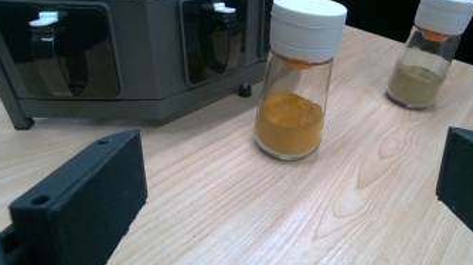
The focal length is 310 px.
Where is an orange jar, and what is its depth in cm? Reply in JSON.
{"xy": [300, 78], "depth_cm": 25.8}
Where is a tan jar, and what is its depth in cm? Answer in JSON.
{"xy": [434, 50], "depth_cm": 36.8}
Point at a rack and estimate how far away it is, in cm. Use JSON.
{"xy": [133, 29], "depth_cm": 26.1}
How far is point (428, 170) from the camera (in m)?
0.309
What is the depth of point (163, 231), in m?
0.227
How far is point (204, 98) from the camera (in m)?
0.351
